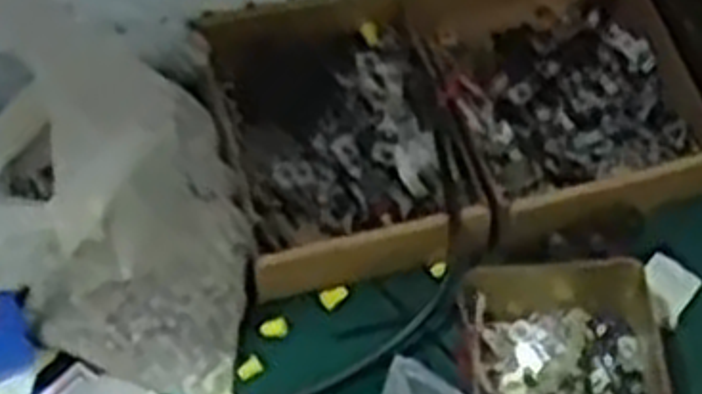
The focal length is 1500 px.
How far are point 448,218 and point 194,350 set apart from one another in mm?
150

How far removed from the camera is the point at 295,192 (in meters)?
0.85

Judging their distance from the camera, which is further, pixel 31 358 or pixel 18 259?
pixel 31 358

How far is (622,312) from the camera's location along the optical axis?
0.78 metres

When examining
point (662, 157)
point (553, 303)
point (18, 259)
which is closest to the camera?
point (18, 259)

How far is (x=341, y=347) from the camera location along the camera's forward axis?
2.633ft

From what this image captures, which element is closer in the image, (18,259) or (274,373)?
(18,259)

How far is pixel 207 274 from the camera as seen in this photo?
78.9cm

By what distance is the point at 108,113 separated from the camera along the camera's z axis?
620 millimetres

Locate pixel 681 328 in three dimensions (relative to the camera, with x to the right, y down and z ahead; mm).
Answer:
(181, 71, 808)

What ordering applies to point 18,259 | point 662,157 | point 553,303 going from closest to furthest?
point 18,259 → point 553,303 → point 662,157

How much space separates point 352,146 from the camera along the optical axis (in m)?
0.87

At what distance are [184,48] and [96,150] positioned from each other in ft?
0.88

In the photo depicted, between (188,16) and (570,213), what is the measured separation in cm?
24.6

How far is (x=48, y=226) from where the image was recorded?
0.62 meters

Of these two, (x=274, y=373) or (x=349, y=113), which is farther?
(x=349, y=113)

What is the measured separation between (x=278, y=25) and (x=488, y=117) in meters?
0.13

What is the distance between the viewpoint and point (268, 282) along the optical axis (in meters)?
0.81

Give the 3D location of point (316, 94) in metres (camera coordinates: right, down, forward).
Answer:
(-0.020, -0.060, 0.887)

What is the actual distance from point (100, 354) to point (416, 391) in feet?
0.61

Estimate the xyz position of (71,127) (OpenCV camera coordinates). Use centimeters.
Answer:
(-11.0, -2.7, 60.6)

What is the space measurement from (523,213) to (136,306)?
0.21 meters

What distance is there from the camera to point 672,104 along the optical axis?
0.89 m
